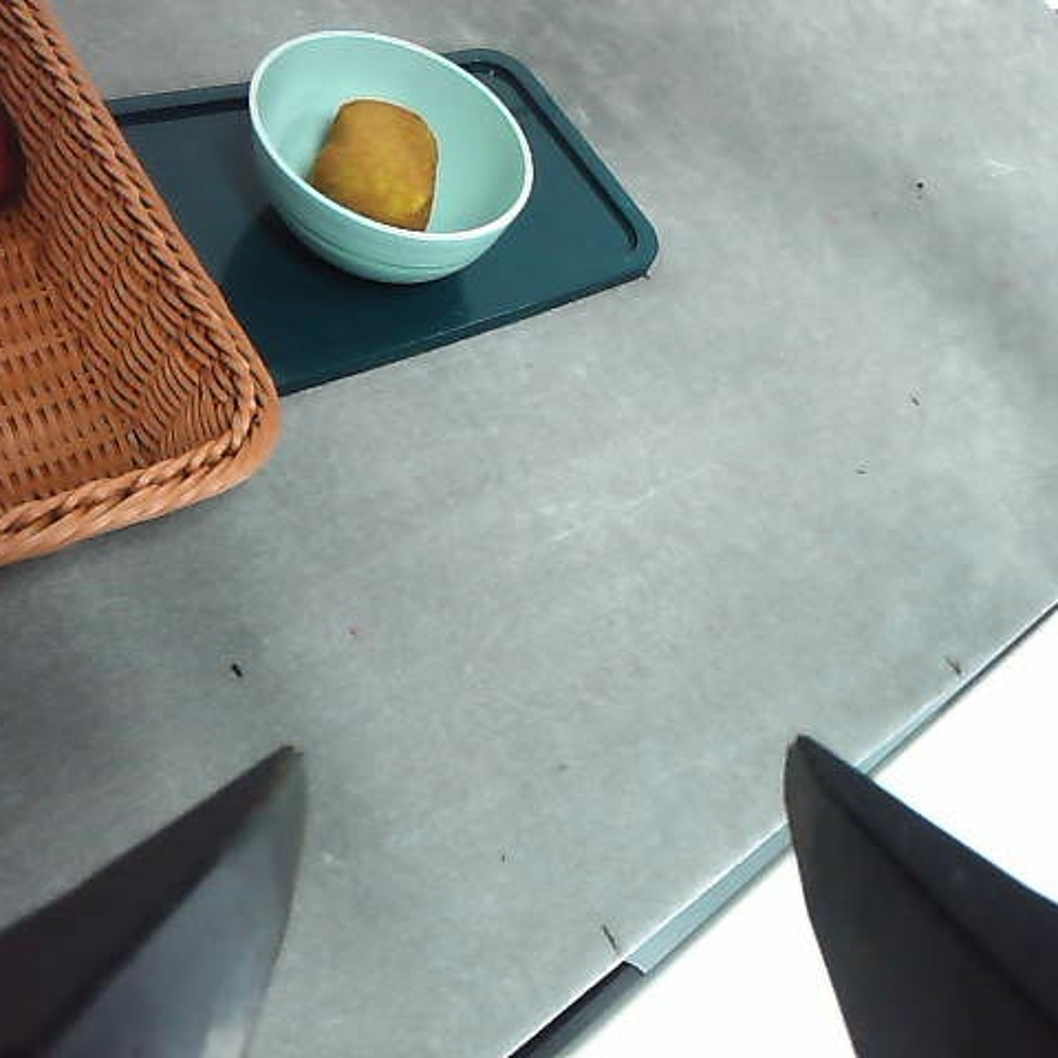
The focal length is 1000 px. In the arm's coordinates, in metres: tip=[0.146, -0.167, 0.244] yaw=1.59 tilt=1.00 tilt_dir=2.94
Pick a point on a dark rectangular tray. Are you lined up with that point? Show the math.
Dark rectangular tray: at (320, 325)
Where the gripper would land, going straight down: (306, 1043)
Error right in the picture ~ -0.033 m
Error up in the picture ~ 0.272 m
Picture right, in the arm's axes = (cos(yaw), sin(yaw)) = (cos(1.59), sin(1.59)) = (-0.019, 1.000)
Picture up, in the arm's axes = (-sin(yaw), cos(yaw)) = (-1.000, -0.019)
Move = error right * picture right + error up * picture up = -0.033 * (-0.019, 1.000) + 0.272 * (-1.000, -0.019) = (-0.271, -0.038) m
Target = tip + move = (0.146, -0.167) + (-0.271, -0.038) = (-0.125, -0.205) m
Length of the move = sqrt((-0.271)**2 + (-0.038)**2) = 0.274 m
Lined up (within 0.02 m)? 0.274 >= 0.02, so no
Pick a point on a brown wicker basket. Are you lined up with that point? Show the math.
Brown wicker basket: at (51, 384)
Where the gripper would land, going straight down: (306, 1043)
Error right in the picture ~ -0.122 m
Error up in the picture ~ 0.205 m
Picture right, in the arm's axes = (cos(yaw), sin(yaw)) = (cos(1.59), sin(1.59)) = (-0.019, 1.000)
Picture up, in the arm's axes = (-sin(yaw), cos(yaw)) = (-1.000, -0.019)
Move = error right * picture right + error up * picture up = -0.122 * (-0.019, 1.000) + 0.205 * (-1.000, -0.019) = (-0.203, -0.126) m
Target = tip + move = (0.146, -0.167) + (-0.203, -0.126) = (-0.057, -0.293) m
Length of the move = sqrt((-0.203)**2 + (-0.126)**2) = 0.239 m
Lined up (within 0.02 m)? 0.239 >= 0.02, so no
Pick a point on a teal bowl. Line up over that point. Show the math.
Teal bowl: at (309, 76)
Where the gripper would land, going straight down: (306, 1043)
Error right in the picture ~ -0.057 m
Error up in the picture ~ 0.374 m
Picture right, in the arm's axes = (cos(yaw), sin(yaw)) = (cos(1.59), sin(1.59)) = (-0.019, 1.000)
Picture up, in the arm's axes = (-sin(yaw), cos(yaw)) = (-1.000, -0.019)
Move = error right * picture right + error up * picture up = -0.057 * (-0.019, 1.000) + 0.374 * (-1.000, -0.019) = (-0.373, -0.064) m
Target = tip + move = (0.146, -0.167) + (-0.373, -0.064) = (-0.227, -0.231) m
Length of the move = sqrt((-0.373)**2 + (-0.064)**2) = 0.378 m
Already lined up (within 0.02 m)? 0.378 >= 0.02, so no
